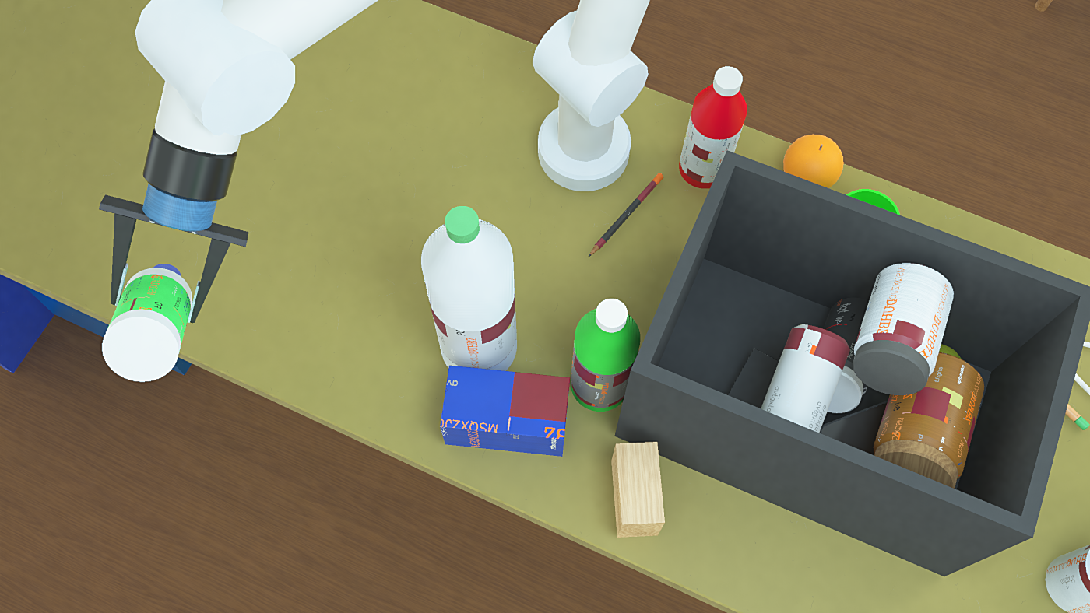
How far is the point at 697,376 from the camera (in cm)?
121.6

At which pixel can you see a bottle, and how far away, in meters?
[471,291], 0.994 meters

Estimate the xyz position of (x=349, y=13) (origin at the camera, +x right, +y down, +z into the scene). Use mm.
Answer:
(-157, -235, 852)

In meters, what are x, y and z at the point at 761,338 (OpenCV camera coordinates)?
(0.252, 0.038, 1.235)

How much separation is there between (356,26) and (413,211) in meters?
0.290

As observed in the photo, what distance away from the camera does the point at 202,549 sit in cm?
203.7

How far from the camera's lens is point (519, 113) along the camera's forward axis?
135.6cm

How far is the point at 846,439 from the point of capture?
3.633 ft

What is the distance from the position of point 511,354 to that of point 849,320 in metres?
0.375

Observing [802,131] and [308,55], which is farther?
[802,131]

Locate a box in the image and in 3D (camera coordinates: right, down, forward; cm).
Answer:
[505,411], at (-4.2, 11.1, 112.7)

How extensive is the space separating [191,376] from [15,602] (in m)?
0.525

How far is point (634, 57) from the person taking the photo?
114.0cm

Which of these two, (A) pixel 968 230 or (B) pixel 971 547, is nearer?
(B) pixel 971 547

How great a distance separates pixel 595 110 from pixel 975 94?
164.1cm

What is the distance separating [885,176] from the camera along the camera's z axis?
7.779 ft

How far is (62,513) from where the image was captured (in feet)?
6.766

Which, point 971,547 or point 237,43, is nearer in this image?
point 237,43

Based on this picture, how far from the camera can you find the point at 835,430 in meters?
1.109
